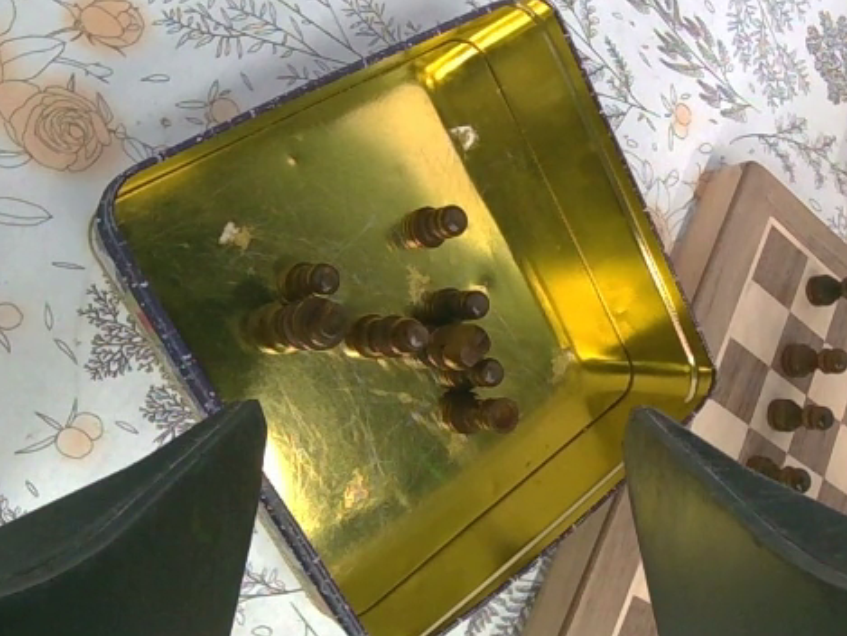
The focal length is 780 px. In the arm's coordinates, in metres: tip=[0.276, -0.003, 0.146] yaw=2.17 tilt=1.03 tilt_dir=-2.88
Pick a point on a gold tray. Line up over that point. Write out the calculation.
Gold tray: pixel (414, 508)
Going straight down, the gripper lands at: (259, 401)
Error right in the picture ~ 0.059 m
Error up in the picture ~ -0.040 m
Picture right, in the arm's axes = (cos(yaw), sin(yaw)) = (cos(2.17), sin(2.17)) = (-0.564, 0.826)
Picture up, in the arm's axes = (-sin(yaw), cos(yaw)) = (-0.826, -0.564)
Move = error right * picture right + error up * picture up = 0.059 * (-0.564, 0.826) + (-0.040) * (-0.826, -0.564) = (0.000, 0.071) m
Target = tip + move = (0.276, -0.003) + (0.000, 0.071) = (0.276, 0.068) m
Length of the move = sqrt(0.000**2 + 0.071**2) = 0.071 m
Lined up before the move (within 0.02 m)? 0.071 >= 0.02, so no
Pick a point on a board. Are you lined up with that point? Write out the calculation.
Board: pixel (755, 246)
Going straight down, the gripper lands at: (259, 401)
Error right in the picture ~ 0.224 m
Error up in the picture ~ 0.071 m
Picture right, in the arm's axes = (cos(yaw), sin(yaw)) = (cos(2.17), sin(2.17)) = (-0.564, 0.826)
Picture up, in the arm's axes = (-sin(yaw), cos(yaw)) = (-0.826, -0.564)
Move = error right * picture right + error up * picture up = 0.224 * (-0.564, 0.826) + 0.071 * (-0.826, -0.564) = (-0.185, 0.145) m
Target = tip + move = (0.276, -0.003) + (-0.185, 0.145) = (0.091, 0.142) m
Length of the move = sqrt((-0.185)**2 + 0.145**2) = 0.235 m
Lined up (within 0.02 m)? 0.235 >= 0.02, so no
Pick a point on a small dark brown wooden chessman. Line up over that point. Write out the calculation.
Small dark brown wooden chessman: pixel (824, 288)
Going straight down, the gripper lands at: (259, 401)
Error right in the picture ~ 0.263 m
Error up in the picture ~ 0.054 m
Picture right, in the arm's axes = (cos(yaw), sin(yaw)) = (cos(2.17), sin(2.17)) = (-0.564, 0.826)
Picture up, in the arm's axes = (-sin(yaw), cos(yaw)) = (-0.826, -0.564)
Move = error right * picture right + error up * picture up = 0.263 * (-0.564, 0.826) + 0.054 * (-0.826, -0.564) = (-0.193, 0.187) m
Target = tip + move = (0.276, -0.003) + (-0.193, 0.187) = (0.083, 0.184) m
Length of the move = sqrt((-0.193)**2 + 0.187**2) = 0.269 m
Lined up before the move (within 0.02 m)? 0.269 >= 0.02, so no
